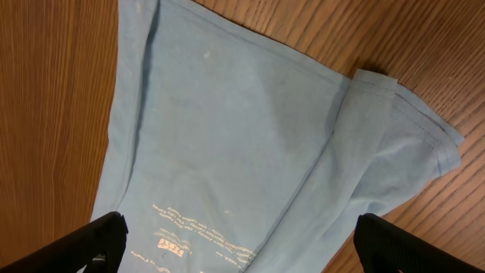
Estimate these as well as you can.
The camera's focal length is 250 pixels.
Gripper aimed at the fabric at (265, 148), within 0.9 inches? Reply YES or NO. NO
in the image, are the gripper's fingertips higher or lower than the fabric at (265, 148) lower
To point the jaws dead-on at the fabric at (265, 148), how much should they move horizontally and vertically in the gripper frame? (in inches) right by 1.0 inches, then down by 1.9 inches
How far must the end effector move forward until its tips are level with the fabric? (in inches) 6.1 inches
